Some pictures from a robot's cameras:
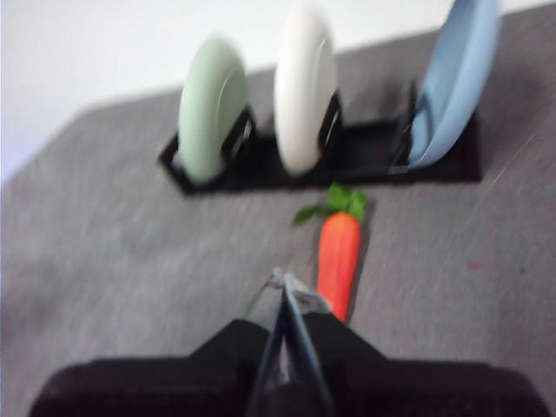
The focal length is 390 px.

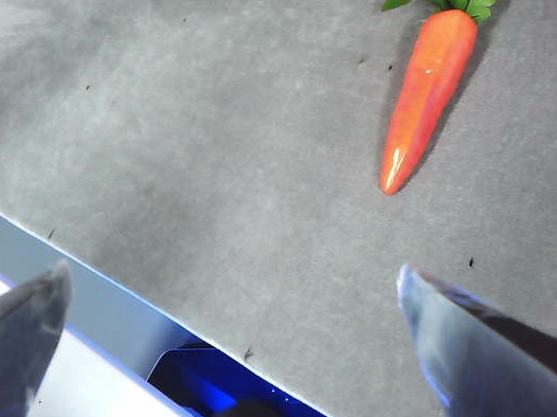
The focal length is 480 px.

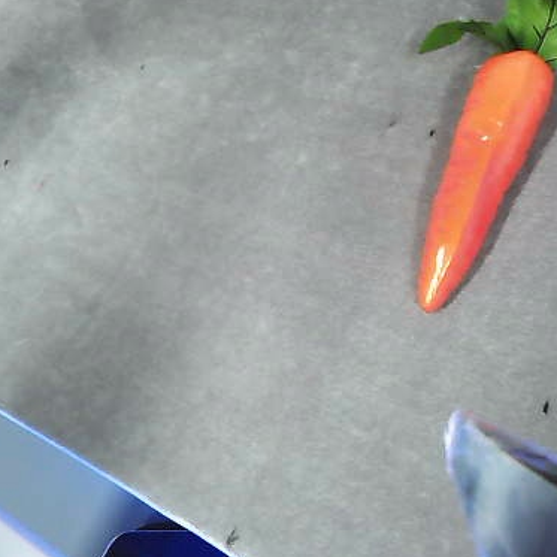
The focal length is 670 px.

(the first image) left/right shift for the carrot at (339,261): 5.2 cm to the right
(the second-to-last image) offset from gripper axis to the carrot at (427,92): 13.2 cm to the right; 1.2 cm up
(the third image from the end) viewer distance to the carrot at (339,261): 37.3 cm
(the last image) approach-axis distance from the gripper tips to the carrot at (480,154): 22.6 cm
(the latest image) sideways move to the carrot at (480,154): 12.9 cm to the right
